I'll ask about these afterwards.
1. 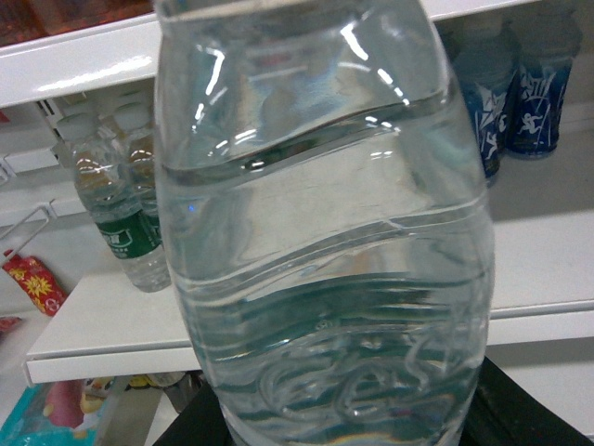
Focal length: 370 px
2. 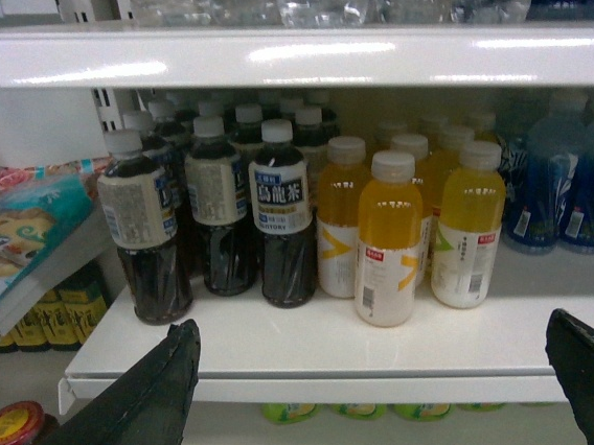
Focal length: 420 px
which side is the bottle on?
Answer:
Right.
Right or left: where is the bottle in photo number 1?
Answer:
Left.
